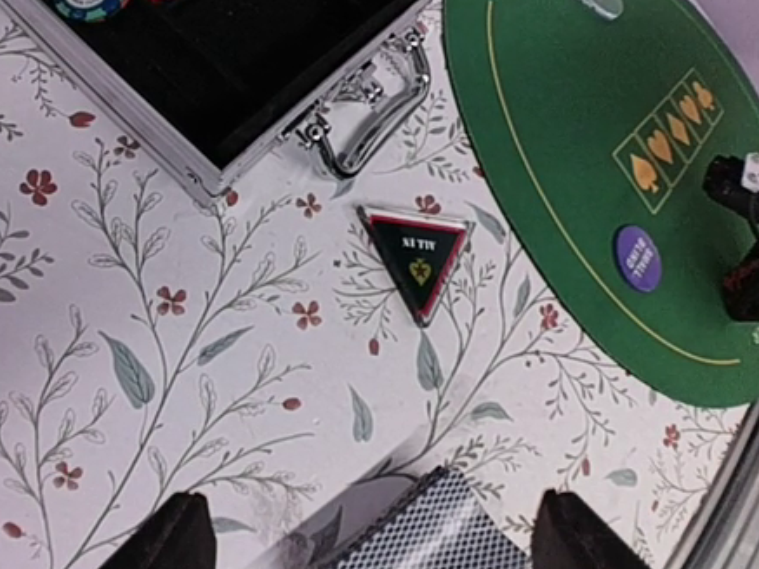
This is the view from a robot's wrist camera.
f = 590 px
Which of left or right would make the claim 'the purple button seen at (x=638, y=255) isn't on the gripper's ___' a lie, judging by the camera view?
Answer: right
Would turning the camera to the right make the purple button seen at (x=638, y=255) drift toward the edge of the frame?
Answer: no
